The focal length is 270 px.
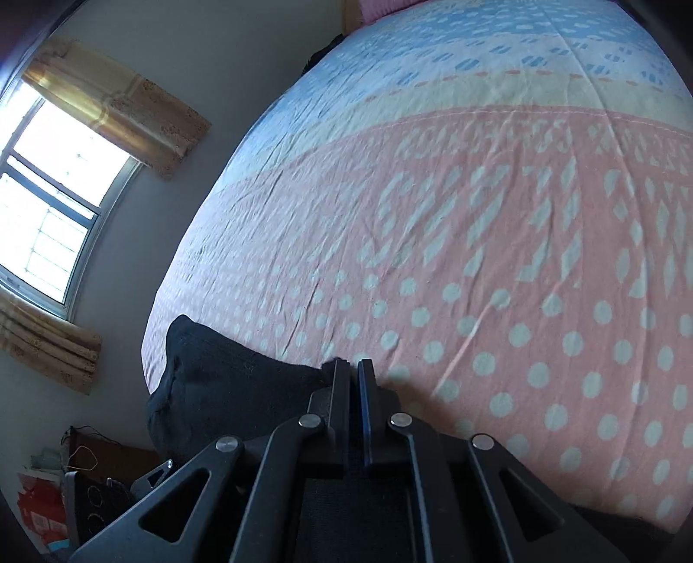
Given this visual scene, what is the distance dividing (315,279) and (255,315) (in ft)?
0.21

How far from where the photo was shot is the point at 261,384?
0.14m

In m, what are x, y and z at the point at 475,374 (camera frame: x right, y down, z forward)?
(0.052, 0.031, 0.096)

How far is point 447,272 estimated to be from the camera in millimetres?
122

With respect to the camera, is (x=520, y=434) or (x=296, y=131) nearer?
(x=520, y=434)

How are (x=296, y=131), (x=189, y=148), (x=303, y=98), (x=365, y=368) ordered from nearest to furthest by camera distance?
(x=365, y=368), (x=296, y=131), (x=303, y=98), (x=189, y=148)

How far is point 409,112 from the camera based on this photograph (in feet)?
0.62

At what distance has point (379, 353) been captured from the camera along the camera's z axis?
0.13 meters

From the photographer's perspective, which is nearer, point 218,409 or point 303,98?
point 218,409

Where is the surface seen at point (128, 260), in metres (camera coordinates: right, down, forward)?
(-1.080, -0.181, 0.969)

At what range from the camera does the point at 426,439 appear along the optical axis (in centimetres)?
6.4

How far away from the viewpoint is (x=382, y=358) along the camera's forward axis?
125 mm

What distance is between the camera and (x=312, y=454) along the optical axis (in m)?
0.06

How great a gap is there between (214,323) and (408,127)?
254 mm

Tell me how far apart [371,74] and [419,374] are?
0.41m

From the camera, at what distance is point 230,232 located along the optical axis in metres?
0.32

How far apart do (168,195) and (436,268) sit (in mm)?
1410

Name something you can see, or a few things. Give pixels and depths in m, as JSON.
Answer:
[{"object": "pants", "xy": [217, 373], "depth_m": 0.169}]
